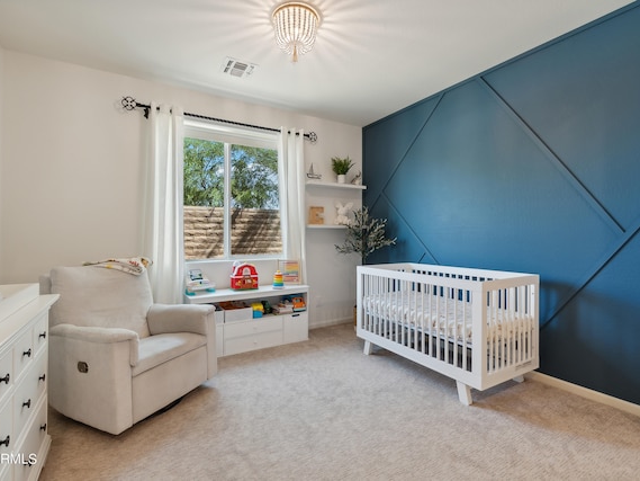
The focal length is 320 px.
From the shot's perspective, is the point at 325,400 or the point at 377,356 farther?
the point at 377,356

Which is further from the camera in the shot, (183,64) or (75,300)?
(183,64)

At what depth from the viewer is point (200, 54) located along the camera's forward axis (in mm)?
2536

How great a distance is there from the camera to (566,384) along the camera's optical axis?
2.33 m

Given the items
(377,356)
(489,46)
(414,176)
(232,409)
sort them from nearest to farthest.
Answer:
(232,409), (489,46), (377,356), (414,176)

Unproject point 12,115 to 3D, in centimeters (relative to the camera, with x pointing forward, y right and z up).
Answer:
(247, -238, 97)

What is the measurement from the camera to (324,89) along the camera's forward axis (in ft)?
10.3

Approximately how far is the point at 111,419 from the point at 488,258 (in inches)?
115

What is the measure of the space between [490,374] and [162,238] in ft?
9.21

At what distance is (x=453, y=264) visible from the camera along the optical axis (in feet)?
10.3

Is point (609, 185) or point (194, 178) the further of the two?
point (194, 178)

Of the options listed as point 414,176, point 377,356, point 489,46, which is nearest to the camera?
point 489,46

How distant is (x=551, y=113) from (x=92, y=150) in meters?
3.68

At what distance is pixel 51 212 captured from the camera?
2.59 m

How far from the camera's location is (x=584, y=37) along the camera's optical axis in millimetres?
2238

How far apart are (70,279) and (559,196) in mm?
3476

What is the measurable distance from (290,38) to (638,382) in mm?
3064

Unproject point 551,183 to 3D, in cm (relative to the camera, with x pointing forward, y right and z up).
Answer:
(242, 172, 43)

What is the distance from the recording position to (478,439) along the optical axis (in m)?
1.76

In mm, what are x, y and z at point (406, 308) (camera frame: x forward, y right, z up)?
(2550, 679, -529)

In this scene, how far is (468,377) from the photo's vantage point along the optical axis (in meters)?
2.09

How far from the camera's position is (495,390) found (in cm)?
232

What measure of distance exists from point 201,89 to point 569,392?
396 centimetres
